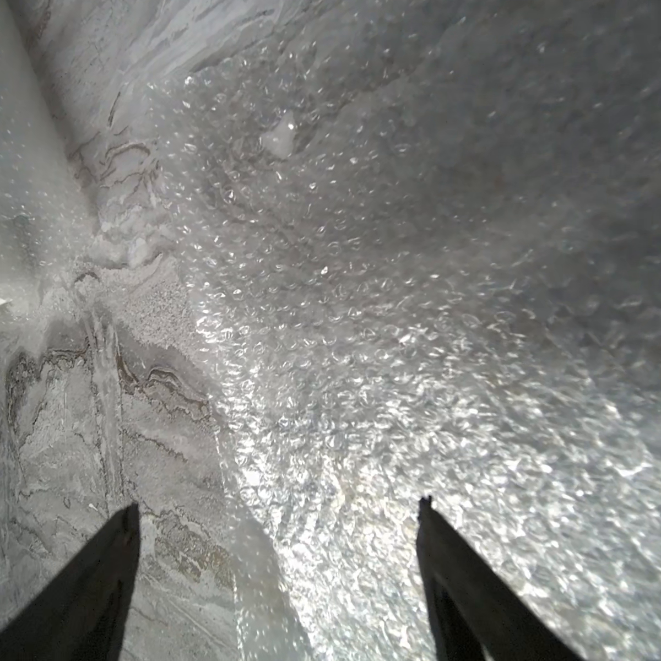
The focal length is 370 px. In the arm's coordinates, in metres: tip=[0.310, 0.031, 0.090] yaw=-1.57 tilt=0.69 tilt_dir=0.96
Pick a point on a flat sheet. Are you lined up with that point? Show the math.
Flat sheet: pixel (456, 286)
Where the gripper would land if it went straight down: (391, 435)
Error right in the picture ≈ 0.023 m
Error up in the picture ≈ 0.061 m
Picture right, in the arm's axes = (cos(yaw), sin(yaw)) = (cos(-1.57), sin(-1.57)) = (0.001, -1.000)
Picture up, in the arm's axes = (-sin(yaw), cos(yaw)) = (1.000, 0.001)
Move = error right · picture right + error up · picture up = 0.023 · (0.001, -1.000) + 0.061 · (1.000, 0.001) = (0.061, -0.023) m
Goal = tip + move = (0.310, 0.031) + (0.061, -0.023) = (0.371, 0.008) m
Length of the move = √(0.061² + (-0.023)²) = 0.065 m
Lined up (within 0.02 m)? 0.065 ≥ 0.02, so no
